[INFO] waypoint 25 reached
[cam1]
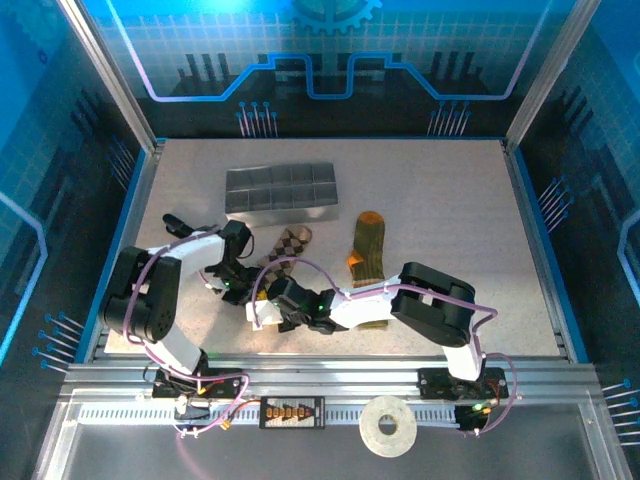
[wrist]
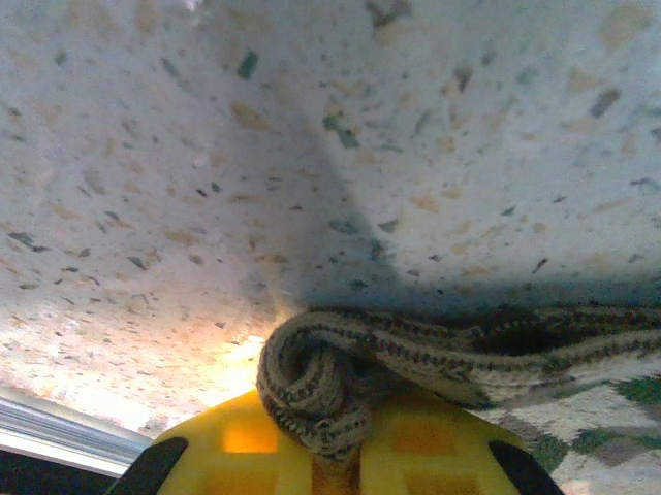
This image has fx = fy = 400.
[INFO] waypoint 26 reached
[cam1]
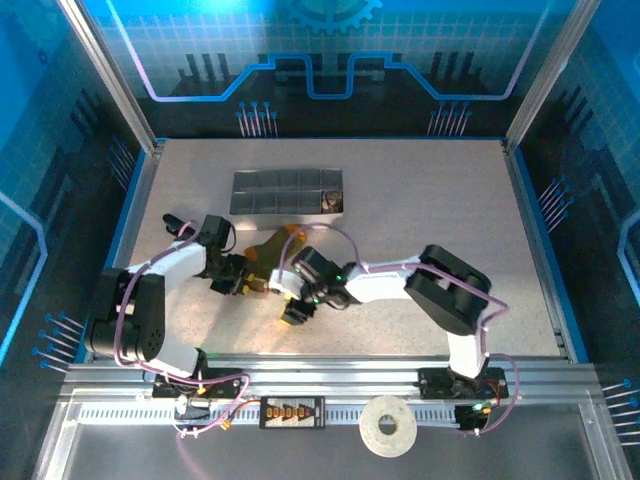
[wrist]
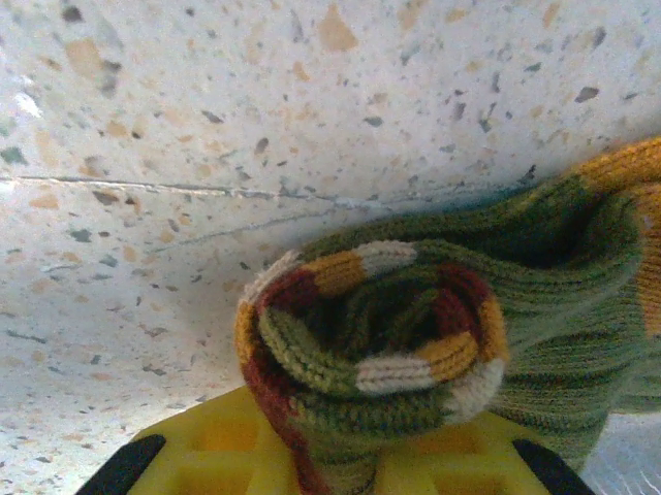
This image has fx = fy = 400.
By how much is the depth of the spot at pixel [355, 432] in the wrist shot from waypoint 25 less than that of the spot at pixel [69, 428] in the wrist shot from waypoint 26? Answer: 2.9 cm
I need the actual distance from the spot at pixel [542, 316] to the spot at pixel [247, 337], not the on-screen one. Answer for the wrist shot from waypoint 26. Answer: 5.2 cm
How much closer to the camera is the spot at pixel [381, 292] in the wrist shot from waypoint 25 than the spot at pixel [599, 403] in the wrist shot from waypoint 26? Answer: 2.5 cm
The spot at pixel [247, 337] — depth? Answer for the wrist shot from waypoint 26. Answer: 6.1 cm
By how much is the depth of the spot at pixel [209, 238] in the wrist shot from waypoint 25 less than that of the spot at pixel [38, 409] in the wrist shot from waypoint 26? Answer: 2.4 cm
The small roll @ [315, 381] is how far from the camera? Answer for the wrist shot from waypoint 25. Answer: 6.6 cm
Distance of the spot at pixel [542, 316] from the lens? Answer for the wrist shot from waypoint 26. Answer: 7.2 cm
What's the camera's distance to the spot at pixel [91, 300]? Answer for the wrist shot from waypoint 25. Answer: 8.0 cm
